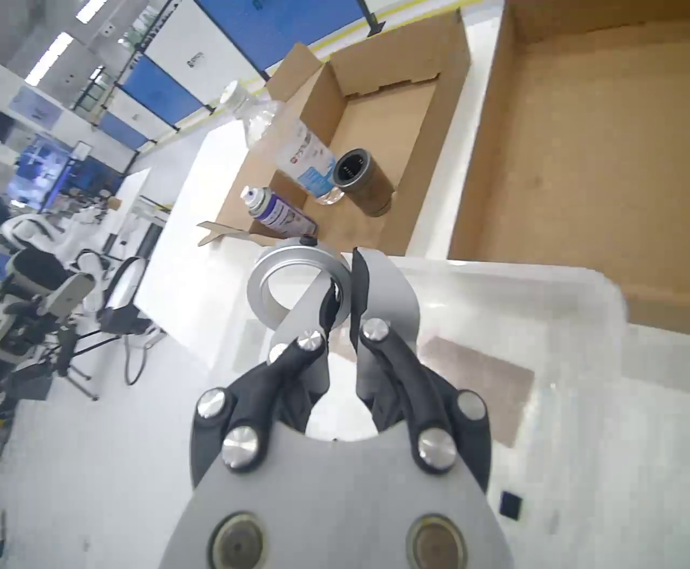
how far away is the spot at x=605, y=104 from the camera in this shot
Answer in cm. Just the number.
22.0
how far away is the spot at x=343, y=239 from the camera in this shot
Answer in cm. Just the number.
35.1
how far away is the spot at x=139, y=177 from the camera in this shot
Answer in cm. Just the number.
221.3
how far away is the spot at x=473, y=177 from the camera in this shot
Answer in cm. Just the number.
22.1
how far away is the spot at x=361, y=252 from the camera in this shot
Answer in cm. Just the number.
11.6
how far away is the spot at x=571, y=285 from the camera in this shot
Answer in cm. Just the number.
13.0
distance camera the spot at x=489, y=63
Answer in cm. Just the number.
30.9
